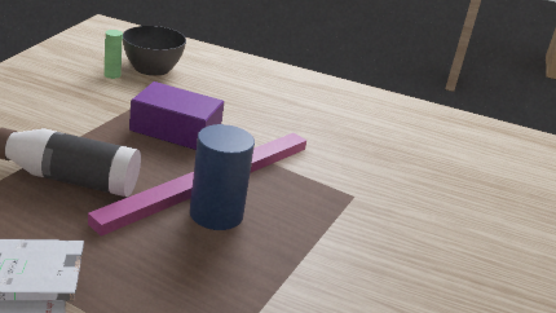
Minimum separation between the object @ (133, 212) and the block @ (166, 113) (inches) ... 1.5
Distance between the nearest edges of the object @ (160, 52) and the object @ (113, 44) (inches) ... 0.3
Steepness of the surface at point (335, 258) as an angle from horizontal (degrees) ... 0
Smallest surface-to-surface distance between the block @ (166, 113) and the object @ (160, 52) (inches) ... 3.2
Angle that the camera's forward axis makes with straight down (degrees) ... 60
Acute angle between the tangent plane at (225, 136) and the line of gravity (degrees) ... 90
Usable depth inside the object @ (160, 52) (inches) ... 1.6
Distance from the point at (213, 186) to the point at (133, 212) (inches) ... 3.0
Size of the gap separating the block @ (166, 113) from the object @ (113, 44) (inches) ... 3.7
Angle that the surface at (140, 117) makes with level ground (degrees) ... 90
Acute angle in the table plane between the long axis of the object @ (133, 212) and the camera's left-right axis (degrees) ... 47
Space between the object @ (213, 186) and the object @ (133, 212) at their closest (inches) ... 0.3
